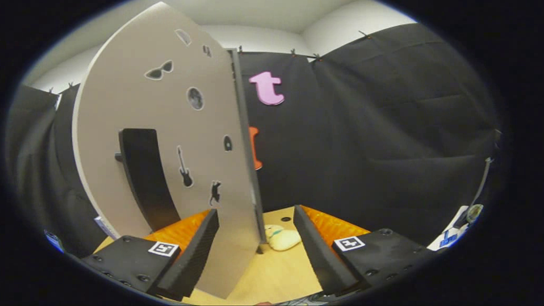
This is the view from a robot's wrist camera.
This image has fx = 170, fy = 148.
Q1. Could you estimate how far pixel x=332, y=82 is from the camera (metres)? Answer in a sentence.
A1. The estimated depth of pixel x=332, y=82 from the camera is 1.043 metres.

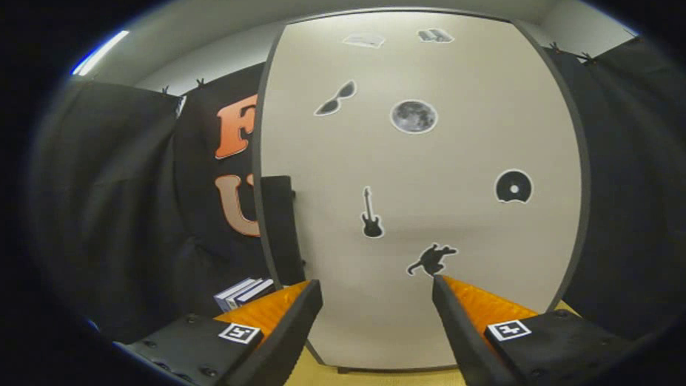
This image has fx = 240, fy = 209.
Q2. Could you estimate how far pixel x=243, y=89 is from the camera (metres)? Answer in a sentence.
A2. The estimated depth of pixel x=243, y=89 from the camera is 0.996 metres.

